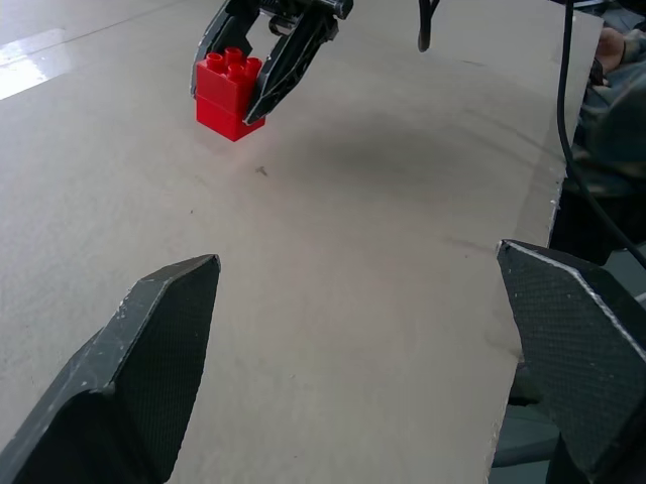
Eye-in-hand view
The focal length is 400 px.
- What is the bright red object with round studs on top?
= A toy building block.
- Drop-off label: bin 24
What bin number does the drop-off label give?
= The drop-off label gives bin 24.
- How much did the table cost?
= The photo can't show that.
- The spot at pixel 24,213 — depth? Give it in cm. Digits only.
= 20.2
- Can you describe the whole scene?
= Two dark gripper fingers reach in from the bottom corners over a pale, lightly marked tabletop. Near the top, another dark gripper holds a red toy block. A black cable hangs on the right, and part of a person can be seen past the table's edge.
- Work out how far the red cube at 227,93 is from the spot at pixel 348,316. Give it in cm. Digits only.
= 15.0
